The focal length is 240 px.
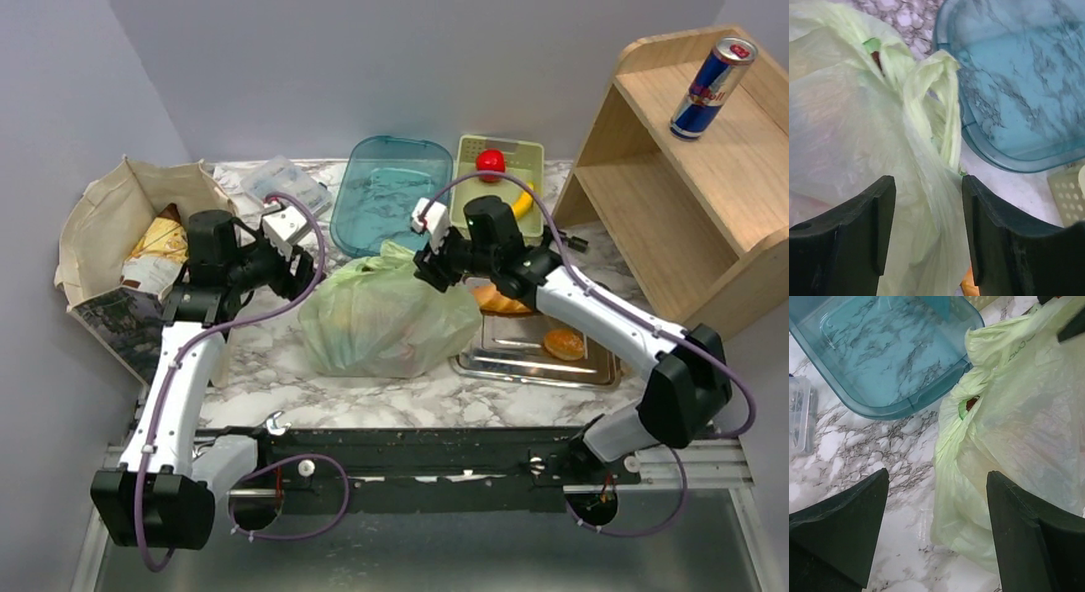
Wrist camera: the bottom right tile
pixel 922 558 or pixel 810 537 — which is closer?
pixel 810 537

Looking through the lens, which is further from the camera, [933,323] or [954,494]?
[933,323]

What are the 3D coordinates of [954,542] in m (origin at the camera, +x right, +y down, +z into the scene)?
(0.019, 0.112, 0.271)

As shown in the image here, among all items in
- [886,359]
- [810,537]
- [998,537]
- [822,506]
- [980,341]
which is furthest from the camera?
[886,359]

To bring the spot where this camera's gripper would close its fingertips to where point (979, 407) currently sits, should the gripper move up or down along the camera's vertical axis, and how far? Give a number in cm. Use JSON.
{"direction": "up", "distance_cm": 6.0}

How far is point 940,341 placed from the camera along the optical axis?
0.466 m

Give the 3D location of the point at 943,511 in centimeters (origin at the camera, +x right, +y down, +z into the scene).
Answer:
(0.7, 7.2, 25.7)

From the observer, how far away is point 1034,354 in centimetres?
25.1

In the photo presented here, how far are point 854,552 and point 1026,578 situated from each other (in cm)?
6.6

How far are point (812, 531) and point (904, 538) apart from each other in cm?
32.2

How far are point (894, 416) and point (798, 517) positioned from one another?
27.1cm

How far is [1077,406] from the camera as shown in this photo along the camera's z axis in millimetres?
263

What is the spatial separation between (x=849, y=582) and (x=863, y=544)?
0.055 ft

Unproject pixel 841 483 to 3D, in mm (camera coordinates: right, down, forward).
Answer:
(-157, 66, 405)

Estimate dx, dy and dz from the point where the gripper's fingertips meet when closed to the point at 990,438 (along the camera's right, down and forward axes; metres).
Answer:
(0.059, -0.027, 0.116)

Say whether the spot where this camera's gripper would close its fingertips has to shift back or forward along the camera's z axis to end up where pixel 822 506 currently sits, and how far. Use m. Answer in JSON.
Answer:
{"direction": "back", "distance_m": 0.058}

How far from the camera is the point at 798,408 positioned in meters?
0.426

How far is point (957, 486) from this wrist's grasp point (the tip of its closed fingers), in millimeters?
102

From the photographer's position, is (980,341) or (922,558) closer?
(980,341)

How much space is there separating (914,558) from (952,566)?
0.187 ft

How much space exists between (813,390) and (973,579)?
42.3cm

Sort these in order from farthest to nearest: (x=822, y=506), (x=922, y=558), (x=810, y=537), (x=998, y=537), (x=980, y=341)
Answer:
(x=922, y=558) > (x=980, y=341) > (x=998, y=537) > (x=822, y=506) > (x=810, y=537)

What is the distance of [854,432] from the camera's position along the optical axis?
0.430 m

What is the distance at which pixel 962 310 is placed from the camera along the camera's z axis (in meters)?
0.391

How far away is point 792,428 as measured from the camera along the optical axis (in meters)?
0.421

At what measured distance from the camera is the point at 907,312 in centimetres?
49.7

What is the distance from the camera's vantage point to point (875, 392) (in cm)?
44.9
